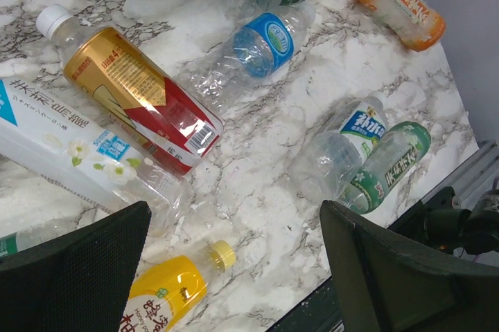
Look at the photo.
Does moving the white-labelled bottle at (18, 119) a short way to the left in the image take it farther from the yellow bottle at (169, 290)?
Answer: yes
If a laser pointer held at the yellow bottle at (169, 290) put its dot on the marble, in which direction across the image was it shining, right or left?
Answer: right
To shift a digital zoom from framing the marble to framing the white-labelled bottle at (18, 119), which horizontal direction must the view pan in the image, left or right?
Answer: left
